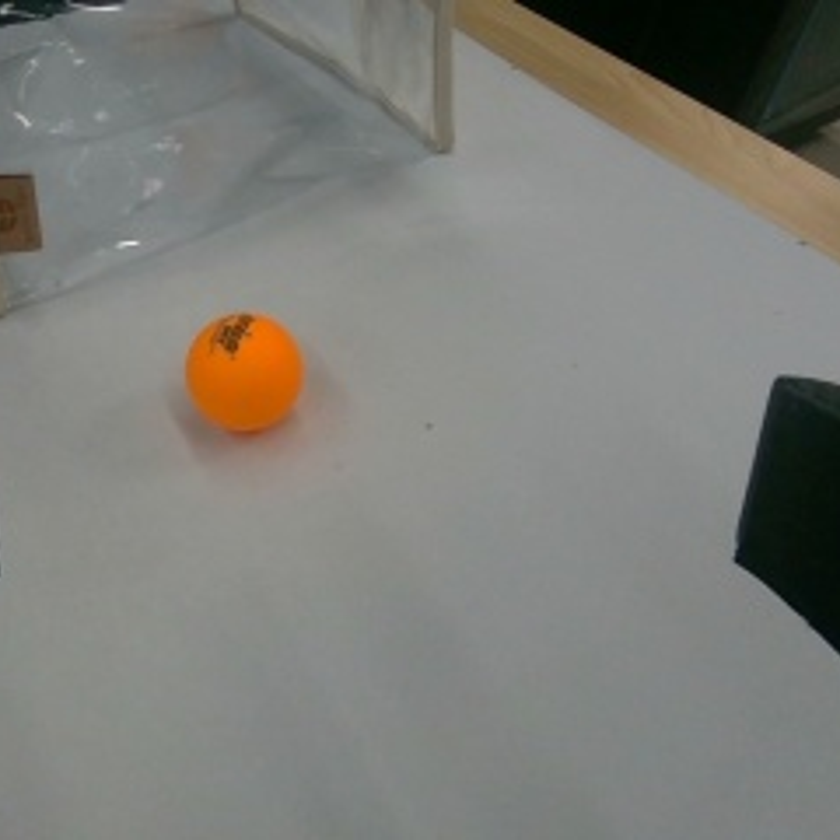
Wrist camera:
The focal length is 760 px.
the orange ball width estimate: 3.8 cm.
